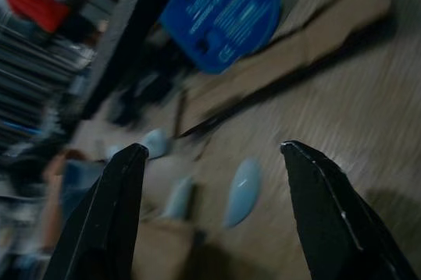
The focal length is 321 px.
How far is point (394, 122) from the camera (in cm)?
11.5
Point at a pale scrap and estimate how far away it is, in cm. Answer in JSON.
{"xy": [242, 191], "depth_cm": 15.8}
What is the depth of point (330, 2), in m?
0.150
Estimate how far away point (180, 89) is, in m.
0.267
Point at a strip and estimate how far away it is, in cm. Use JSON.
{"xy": [308, 45], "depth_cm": 15.1}
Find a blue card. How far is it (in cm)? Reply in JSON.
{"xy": [222, 3], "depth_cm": 20.3}
